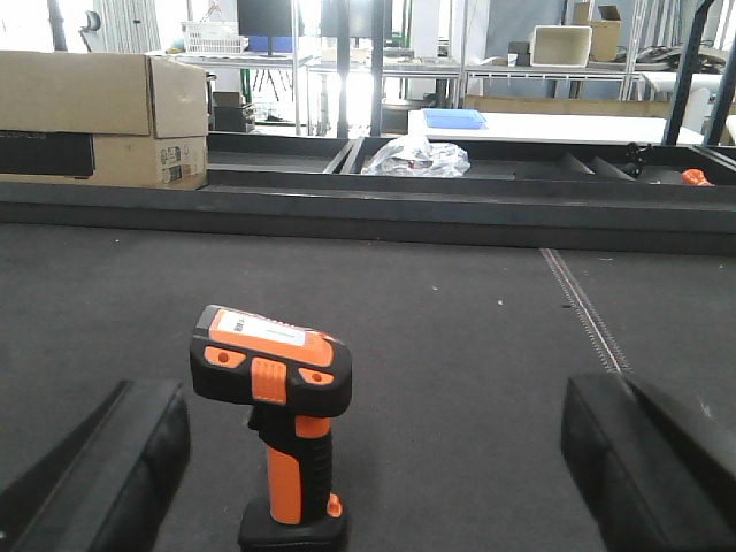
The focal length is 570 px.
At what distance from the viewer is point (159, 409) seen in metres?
0.10

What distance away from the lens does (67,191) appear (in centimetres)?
102.0

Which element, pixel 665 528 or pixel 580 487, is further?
pixel 580 487

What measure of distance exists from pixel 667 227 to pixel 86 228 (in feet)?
3.32

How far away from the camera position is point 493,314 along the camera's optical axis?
76.6cm

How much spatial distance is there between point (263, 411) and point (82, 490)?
0.993 ft

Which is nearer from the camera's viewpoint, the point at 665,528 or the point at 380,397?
the point at 665,528

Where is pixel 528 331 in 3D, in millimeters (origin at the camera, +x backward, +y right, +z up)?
(-726, 204, -92)

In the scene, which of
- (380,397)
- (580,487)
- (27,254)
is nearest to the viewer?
(580,487)

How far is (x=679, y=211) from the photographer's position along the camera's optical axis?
3.039 feet

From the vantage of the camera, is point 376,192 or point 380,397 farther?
point 376,192

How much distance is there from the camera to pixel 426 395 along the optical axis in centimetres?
60.5

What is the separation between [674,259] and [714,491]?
0.98 metres

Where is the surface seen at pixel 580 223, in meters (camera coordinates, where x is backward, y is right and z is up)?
(-0.958, 0.356, 0.061)

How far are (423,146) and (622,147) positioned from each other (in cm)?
70.1

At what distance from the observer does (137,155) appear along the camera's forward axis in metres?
1.01

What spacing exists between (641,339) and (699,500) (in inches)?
27.47

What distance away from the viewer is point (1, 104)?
986mm

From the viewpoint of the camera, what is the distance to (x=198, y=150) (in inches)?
47.47

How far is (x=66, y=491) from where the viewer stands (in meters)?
0.08

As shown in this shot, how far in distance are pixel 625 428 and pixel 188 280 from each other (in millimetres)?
819

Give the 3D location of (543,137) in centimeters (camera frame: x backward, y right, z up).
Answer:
(-210.3, 64.6, 45.2)

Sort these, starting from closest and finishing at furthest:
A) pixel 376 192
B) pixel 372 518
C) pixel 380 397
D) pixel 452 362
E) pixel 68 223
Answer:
pixel 372 518, pixel 380 397, pixel 452 362, pixel 68 223, pixel 376 192
